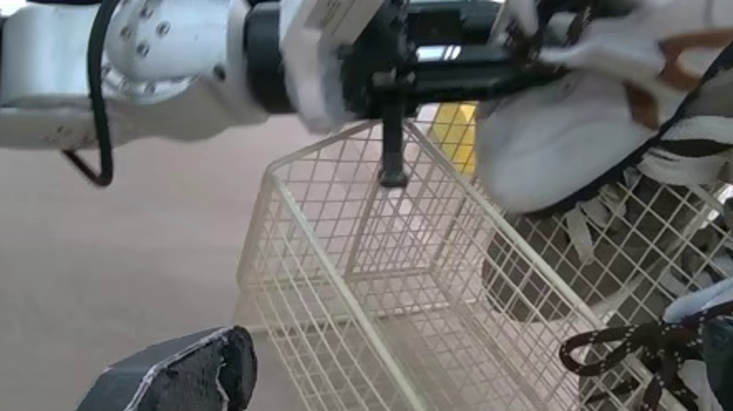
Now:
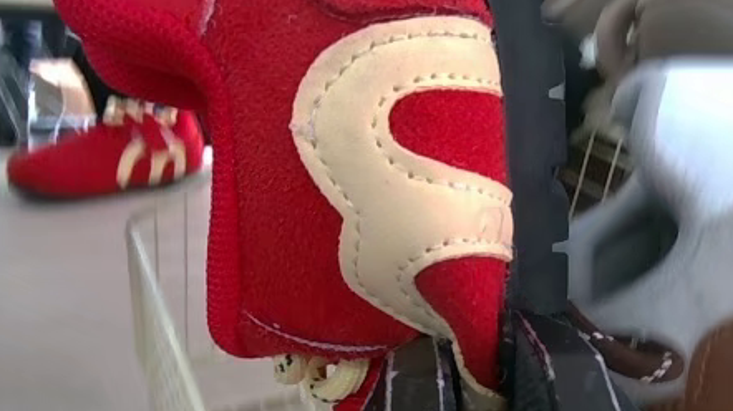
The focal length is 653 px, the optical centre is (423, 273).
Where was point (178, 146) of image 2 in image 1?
hidden
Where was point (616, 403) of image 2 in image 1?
on the gripper
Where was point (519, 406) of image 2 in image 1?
on the gripper
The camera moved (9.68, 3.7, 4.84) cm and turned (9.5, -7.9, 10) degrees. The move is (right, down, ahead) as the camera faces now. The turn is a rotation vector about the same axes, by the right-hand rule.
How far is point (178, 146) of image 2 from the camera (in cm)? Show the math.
Same point in image 1: hidden, so can't triangulate
Estimated depth ≈ 57.3 cm
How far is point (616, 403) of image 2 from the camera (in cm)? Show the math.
Same point in image 1: it moves with the camera, so can't triangulate
Estimated depth ≈ 7.1 cm
